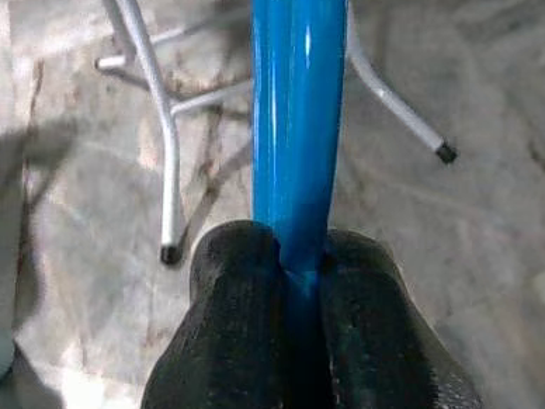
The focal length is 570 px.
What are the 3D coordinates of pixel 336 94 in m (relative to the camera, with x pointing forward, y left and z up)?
(0.073, -0.008, 0.014)

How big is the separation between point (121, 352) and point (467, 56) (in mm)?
827

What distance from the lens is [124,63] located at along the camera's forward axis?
124.4cm

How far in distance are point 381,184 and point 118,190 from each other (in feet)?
1.524

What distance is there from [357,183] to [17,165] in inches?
26.07

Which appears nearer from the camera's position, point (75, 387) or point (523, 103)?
point (75, 387)

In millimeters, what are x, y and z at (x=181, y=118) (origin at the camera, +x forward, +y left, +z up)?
(1121, 177, 167)

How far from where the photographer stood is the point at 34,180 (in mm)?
1079

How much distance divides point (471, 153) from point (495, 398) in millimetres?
408

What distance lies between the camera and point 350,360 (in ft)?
0.205

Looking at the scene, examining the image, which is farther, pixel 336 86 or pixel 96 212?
pixel 96 212

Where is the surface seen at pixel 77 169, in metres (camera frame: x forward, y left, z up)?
(1.080, 0.371, 0.066)

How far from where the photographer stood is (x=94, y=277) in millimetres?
919

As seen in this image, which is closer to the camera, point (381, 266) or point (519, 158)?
point (381, 266)

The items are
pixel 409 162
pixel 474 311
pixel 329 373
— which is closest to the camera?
pixel 329 373

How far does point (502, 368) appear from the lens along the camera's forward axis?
746mm

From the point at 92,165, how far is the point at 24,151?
167 mm

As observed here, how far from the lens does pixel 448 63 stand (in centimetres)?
111.2

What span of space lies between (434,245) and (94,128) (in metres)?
0.697

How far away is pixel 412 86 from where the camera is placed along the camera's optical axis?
108.6 centimetres

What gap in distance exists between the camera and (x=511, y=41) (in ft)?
3.698

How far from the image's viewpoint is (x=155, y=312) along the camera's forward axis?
2.839 feet

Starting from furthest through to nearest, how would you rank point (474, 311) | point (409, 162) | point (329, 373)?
point (409, 162) > point (474, 311) > point (329, 373)
